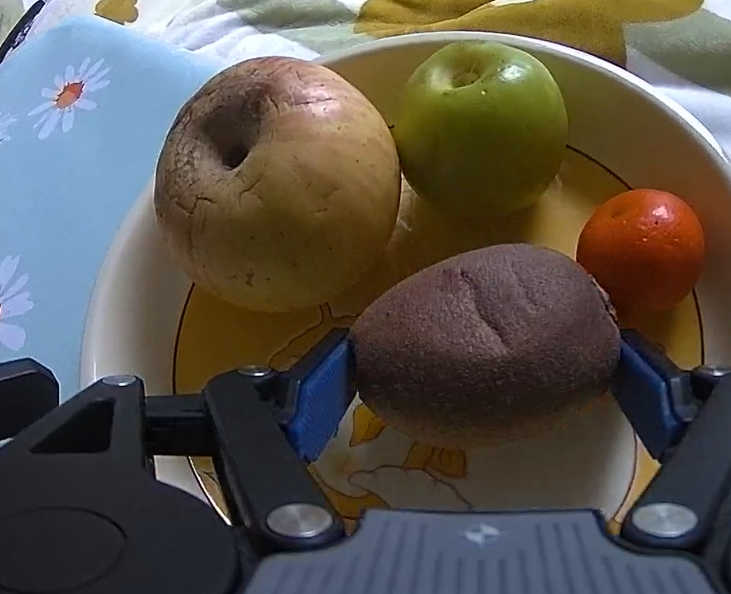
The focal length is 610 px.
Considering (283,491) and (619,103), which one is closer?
(283,491)

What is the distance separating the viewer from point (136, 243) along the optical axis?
0.194 meters

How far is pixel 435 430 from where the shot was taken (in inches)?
5.00

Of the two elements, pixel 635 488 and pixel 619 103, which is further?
pixel 619 103

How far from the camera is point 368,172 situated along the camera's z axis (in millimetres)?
155

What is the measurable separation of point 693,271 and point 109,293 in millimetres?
171

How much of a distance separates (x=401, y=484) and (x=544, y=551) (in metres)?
0.115

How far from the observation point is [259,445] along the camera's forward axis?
0.266 ft

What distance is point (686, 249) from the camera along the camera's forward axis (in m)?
0.145

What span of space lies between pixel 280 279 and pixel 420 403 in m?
0.053

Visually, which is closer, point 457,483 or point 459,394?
point 459,394

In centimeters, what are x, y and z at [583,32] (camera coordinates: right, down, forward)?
(17.3, -21.2, 44.7)

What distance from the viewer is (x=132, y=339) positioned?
18.7 cm

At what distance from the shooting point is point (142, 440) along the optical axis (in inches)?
3.32

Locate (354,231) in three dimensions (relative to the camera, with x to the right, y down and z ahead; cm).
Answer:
(-0.3, -1.7, 15.7)

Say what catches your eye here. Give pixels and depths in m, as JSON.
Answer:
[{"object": "daisy-print cloth", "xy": [7, 182], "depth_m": 0.279}]

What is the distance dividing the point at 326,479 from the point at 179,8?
0.625 m

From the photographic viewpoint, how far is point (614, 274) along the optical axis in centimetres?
15.4
